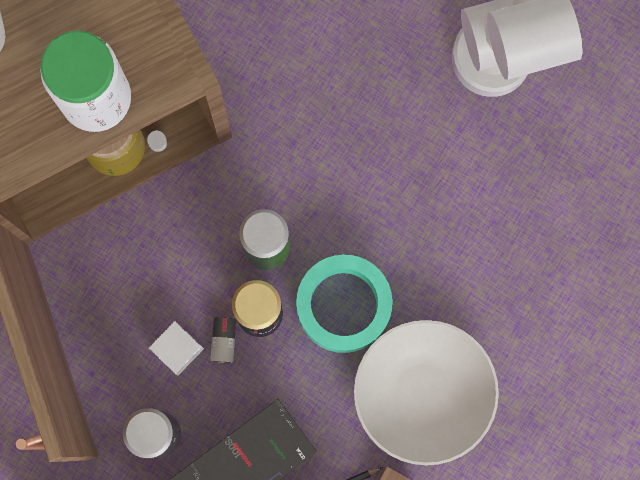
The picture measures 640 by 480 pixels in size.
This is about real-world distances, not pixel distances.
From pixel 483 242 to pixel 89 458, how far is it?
512 millimetres

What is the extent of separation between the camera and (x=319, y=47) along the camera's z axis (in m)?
2.017

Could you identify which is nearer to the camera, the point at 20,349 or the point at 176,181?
the point at 20,349

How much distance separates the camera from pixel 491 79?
6.489 feet

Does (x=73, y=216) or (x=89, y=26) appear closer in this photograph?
(x=89, y=26)

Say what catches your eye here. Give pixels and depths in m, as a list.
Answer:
- bowl (426, 392): 1.965 m
- battery (223, 340): 1.948 m

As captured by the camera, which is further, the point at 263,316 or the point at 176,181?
the point at 176,181

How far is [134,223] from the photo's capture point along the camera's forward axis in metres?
1.990

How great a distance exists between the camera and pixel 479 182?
199.9 centimetres

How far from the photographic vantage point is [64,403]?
71.58 inches

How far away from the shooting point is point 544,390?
1970 mm

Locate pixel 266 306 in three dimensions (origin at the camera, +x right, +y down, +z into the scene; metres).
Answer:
(-0.057, 0.071, 1.845)

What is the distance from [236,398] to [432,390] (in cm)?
22.4

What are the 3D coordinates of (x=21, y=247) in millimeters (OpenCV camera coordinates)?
(-331, 8, 1910)

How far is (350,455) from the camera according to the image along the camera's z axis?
1.959m

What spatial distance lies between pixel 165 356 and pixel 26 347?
273mm

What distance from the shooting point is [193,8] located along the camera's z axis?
2021mm

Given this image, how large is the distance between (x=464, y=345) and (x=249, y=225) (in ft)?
0.950
